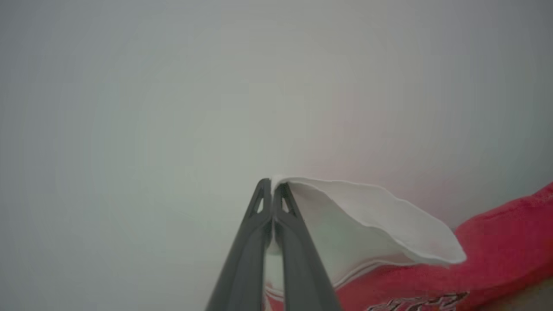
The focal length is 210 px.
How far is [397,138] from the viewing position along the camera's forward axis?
0.307 metres

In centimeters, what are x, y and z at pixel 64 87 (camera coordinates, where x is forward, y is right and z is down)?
(25.7, -27.1, -8.1)

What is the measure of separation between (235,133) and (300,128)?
0.300 ft

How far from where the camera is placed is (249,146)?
0.299m

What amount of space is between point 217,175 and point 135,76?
0.550ft

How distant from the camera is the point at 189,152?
290 mm

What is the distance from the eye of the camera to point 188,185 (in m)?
0.288

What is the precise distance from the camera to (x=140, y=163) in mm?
280

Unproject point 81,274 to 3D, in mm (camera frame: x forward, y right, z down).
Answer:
(261, -255, 162)

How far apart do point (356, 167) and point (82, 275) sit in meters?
0.397

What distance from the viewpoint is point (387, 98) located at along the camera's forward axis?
1.020 ft

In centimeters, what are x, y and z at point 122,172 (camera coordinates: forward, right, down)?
(27.6, -20.3, 3.0)

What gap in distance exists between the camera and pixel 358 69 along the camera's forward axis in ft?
1.016

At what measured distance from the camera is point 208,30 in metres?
0.274

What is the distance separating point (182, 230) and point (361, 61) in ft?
1.141

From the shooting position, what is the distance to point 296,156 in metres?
0.303

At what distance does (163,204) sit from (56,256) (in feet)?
0.499

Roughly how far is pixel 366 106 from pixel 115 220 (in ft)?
1.243
